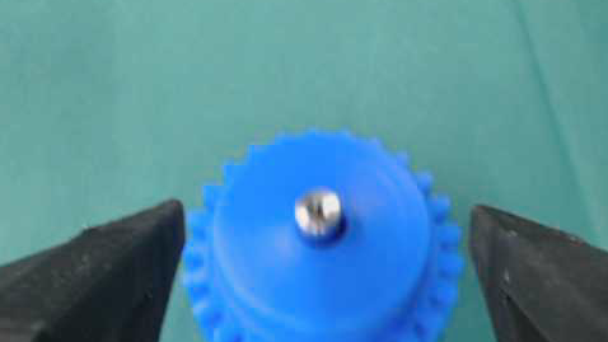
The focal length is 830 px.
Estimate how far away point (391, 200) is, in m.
0.23
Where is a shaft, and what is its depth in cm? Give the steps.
Position in the image: (319, 210)
Edge pixels: (314, 191), (324, 242)
Apparent size = √((324 - 314)² + (242 - 191)²) = 52 px
Physical size ≈ 1.4 cm
Depth = focal length · physical size / apparent size = 830 · 1.4 / 52 = 22.3 cm
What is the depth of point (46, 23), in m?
0.31
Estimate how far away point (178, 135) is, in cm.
28.6
